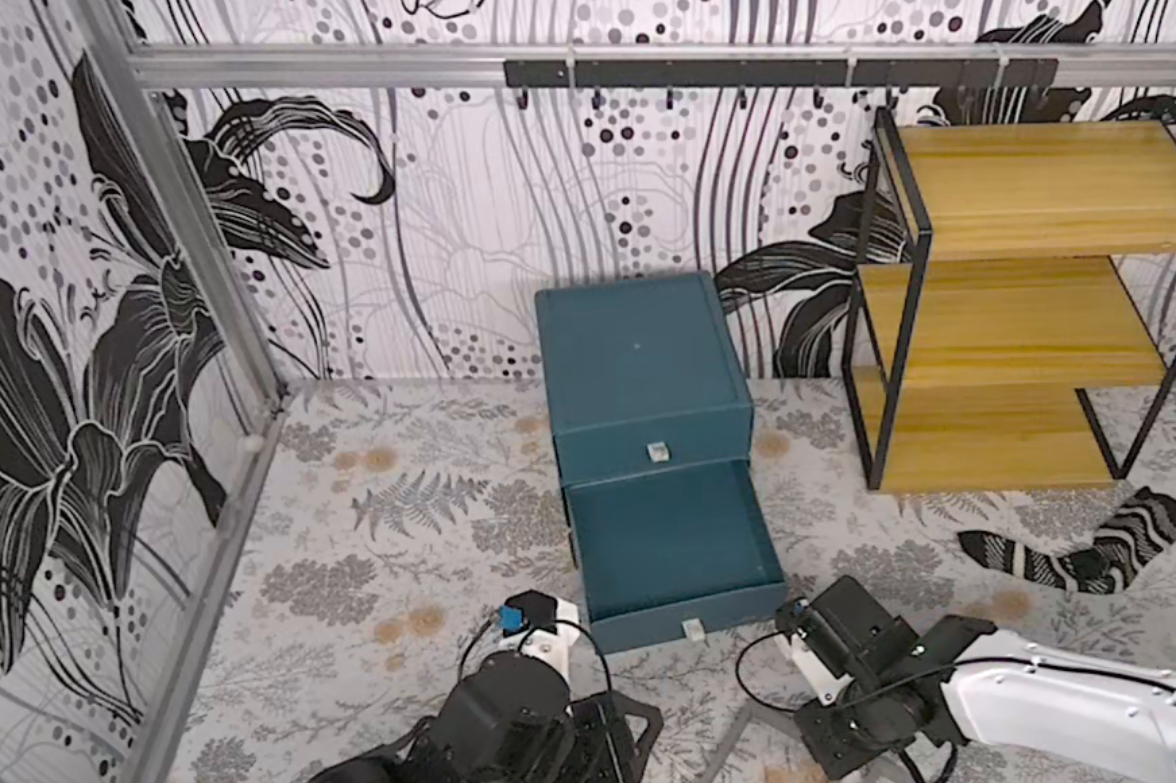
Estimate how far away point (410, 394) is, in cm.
123.2
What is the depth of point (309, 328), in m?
1.209
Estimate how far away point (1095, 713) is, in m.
0.549
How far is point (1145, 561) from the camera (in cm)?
105.9
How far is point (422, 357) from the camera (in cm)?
124.7
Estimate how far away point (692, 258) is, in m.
1.147
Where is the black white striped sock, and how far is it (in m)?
(1144, 519), 1.073 m
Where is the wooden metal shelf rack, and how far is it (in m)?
(1028, 301), 1.084 m
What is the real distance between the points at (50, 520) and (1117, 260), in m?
1.128
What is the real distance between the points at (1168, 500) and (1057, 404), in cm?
17.2
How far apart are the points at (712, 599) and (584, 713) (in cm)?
26.3
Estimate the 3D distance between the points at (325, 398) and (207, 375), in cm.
14.0
